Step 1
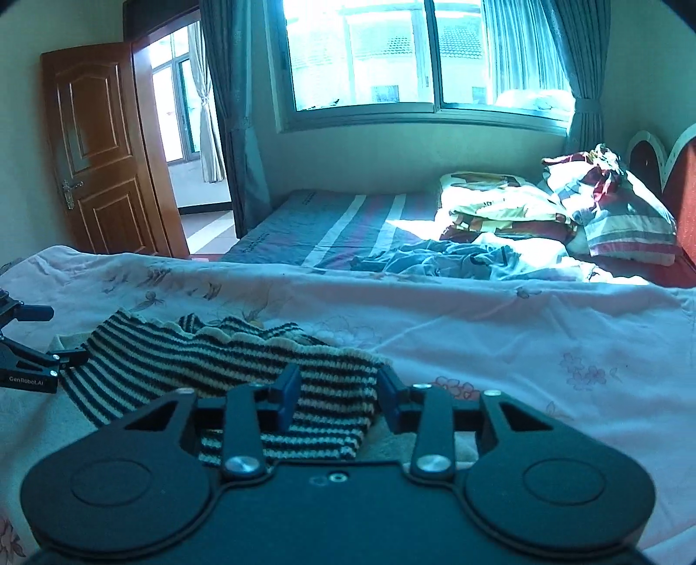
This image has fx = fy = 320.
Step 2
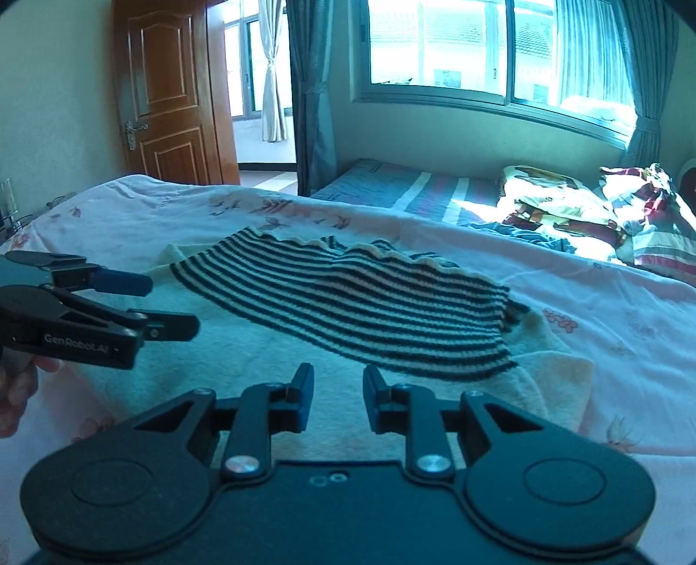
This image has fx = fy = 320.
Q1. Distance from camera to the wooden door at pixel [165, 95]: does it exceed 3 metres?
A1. nope

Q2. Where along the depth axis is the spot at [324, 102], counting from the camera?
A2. roughly 1.64 metres

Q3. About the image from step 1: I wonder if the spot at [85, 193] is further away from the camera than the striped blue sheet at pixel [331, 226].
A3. yep

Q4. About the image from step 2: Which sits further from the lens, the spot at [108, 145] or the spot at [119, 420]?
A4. the spot at [108, 145]

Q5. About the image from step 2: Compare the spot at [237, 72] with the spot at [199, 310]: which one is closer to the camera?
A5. the spot at [199, 310]

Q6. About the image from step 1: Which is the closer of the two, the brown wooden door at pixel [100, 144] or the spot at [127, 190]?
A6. the brown wooden door at pixel [100, 144]

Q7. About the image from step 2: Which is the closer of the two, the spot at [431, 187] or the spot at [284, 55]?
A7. the spot at [431, 187]

